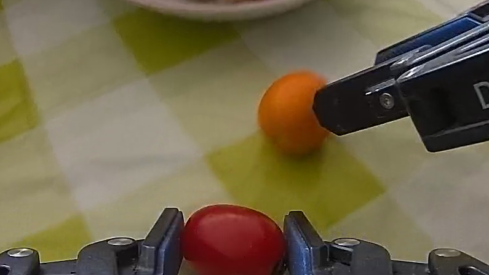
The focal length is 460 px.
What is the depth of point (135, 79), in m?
0.225
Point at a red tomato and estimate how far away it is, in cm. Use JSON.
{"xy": [236, 248], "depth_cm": 13.6}
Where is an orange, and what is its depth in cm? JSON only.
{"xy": [287, 117], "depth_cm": 18.0}
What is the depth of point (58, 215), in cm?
17.5
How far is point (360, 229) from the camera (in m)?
0.170
